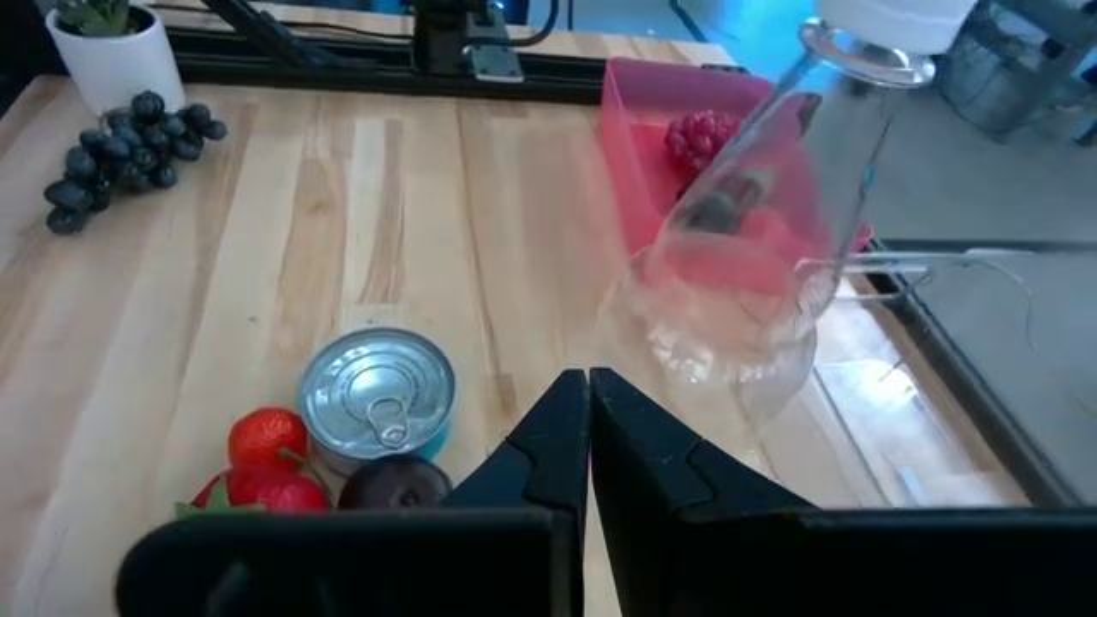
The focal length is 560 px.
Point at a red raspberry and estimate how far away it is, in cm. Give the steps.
Location: (698, 134)
Endpoints: (674, 159), (720, 113)
Apparent span = √((720 − 674)² + (159 − 113)²) = 65 px
Physical span ≈ 6.0 cm
Depth = focal length × physical span ÷ apparent span = 560 × 6.0 ÷ 65 = 51.7 cm
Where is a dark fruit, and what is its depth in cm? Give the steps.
Location: (398, 480)
Endpoints: (347, 483), (448, 479)
Apparent span = √((448 − 347)² + (483 − 479)²) = 101 px
Physical span ≈ 4.8 cm
Depth = focal length × physical span ÷ apparent span = 560 × 4.8 ÷ 101 = 26.6 cm
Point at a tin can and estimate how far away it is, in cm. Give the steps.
Location: (379, 383)
Endpoints: (301, 412), (454, 383)
Apparent span = √((454 − 301)² + (412 − 383)²) = 156 px
Physical span ≈ 8.3 cm
Depth = focal length × physical span ÷ apparent span = 560 × 8.3 ÷ 156 = 29.8 cm
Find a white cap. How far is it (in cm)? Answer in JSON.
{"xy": [912, 26], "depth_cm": 11.9}
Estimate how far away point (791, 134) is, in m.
0.15
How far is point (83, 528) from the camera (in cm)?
27.2
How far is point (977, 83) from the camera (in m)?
2.90
